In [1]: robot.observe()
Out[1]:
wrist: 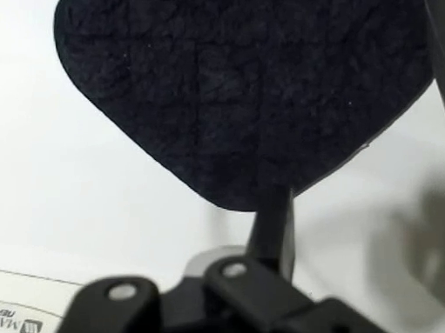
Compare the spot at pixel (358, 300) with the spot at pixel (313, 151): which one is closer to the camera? the spot at pixel (313, 151)
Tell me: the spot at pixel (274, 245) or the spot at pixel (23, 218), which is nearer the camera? the spot at pixel (274, 245)
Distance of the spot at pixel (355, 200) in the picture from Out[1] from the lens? 36.3 centimetres
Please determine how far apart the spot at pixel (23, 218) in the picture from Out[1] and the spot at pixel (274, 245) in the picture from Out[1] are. 30.0 centimetres
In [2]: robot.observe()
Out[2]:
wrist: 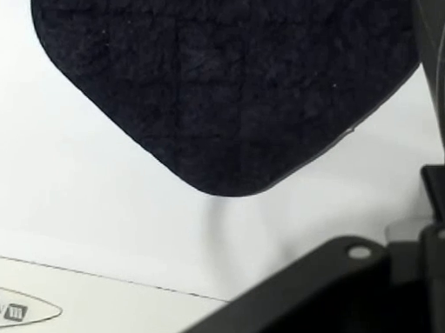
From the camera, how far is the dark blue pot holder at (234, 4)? 29.6 centimetres
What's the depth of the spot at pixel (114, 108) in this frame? 33.6 centimetres
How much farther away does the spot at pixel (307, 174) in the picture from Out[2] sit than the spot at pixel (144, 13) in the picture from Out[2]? 5.0 centimetres
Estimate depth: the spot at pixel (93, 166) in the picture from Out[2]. 37.2 centimetres
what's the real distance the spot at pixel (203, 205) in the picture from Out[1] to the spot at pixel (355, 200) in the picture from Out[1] 8.8 centimetres
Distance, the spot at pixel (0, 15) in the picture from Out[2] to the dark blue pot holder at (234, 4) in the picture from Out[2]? 11.5 centimetres
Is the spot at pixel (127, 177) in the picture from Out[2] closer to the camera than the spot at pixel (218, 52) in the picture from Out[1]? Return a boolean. false
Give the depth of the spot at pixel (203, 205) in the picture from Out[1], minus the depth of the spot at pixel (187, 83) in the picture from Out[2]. 5.5 centimetres
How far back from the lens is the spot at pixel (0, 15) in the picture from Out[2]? 32.9 centimetres
